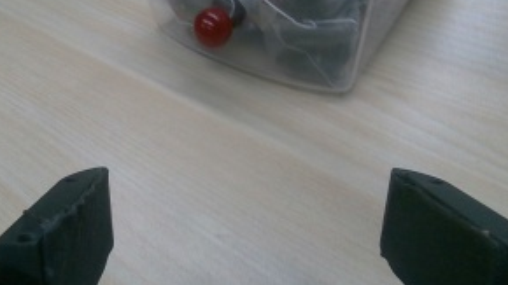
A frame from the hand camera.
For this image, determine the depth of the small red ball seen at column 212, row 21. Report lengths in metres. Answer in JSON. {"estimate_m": 0.163}
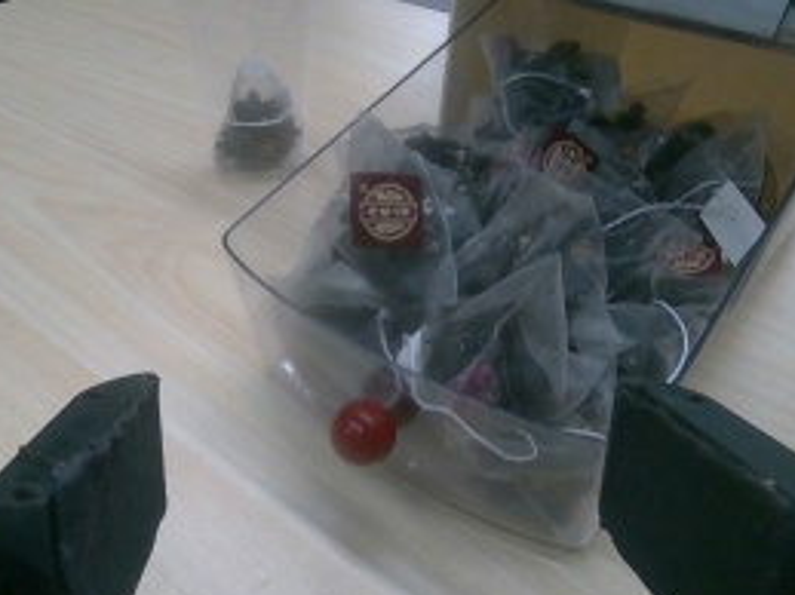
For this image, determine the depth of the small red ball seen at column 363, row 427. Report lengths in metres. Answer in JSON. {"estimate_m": 0.171}
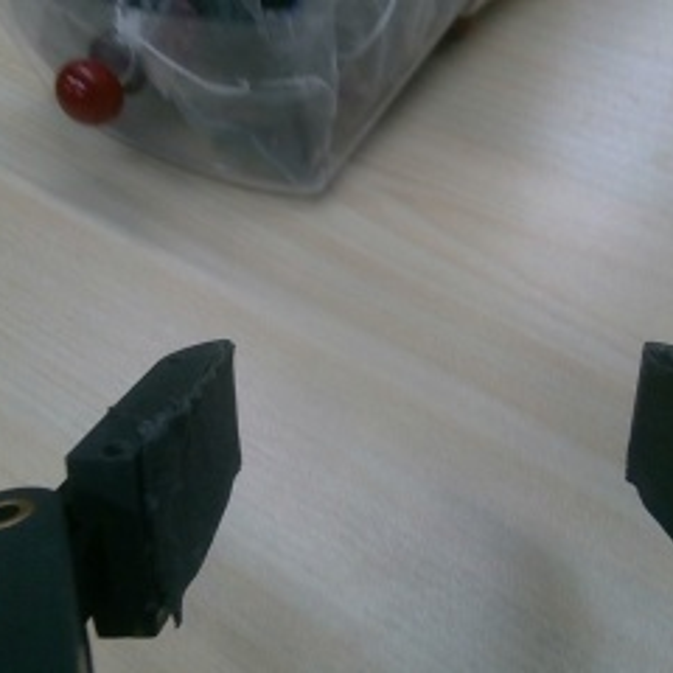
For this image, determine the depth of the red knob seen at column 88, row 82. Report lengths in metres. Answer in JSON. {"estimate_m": 0.162}
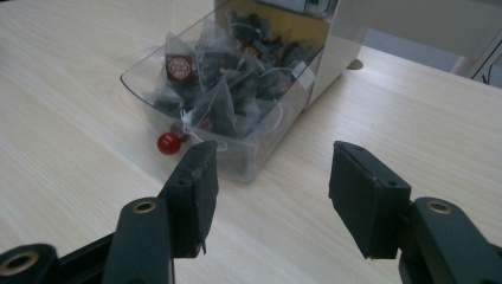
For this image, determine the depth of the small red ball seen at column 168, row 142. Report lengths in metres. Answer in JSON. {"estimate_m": 0.189}
